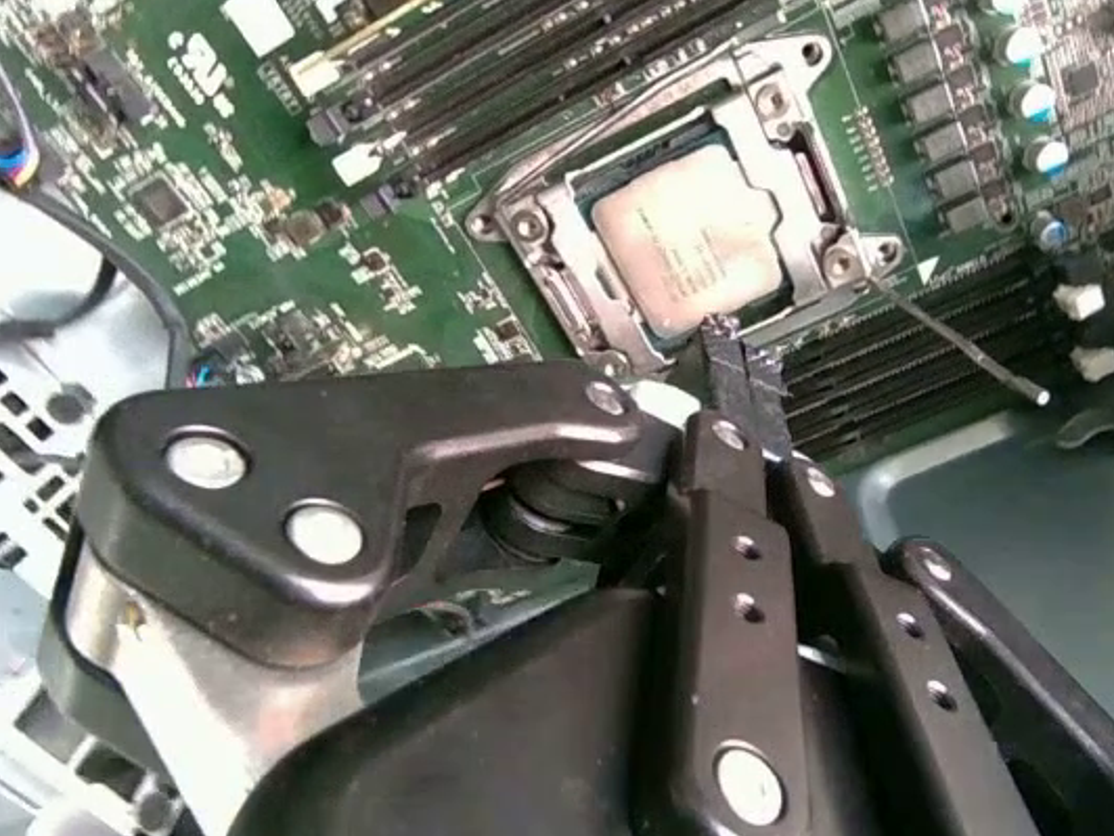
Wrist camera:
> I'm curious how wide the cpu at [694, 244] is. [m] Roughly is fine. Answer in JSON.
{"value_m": 0.04}
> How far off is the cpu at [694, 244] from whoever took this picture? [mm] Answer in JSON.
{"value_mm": 217}
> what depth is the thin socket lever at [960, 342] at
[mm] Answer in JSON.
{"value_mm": 235}
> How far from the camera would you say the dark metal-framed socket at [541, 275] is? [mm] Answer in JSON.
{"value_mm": 225}
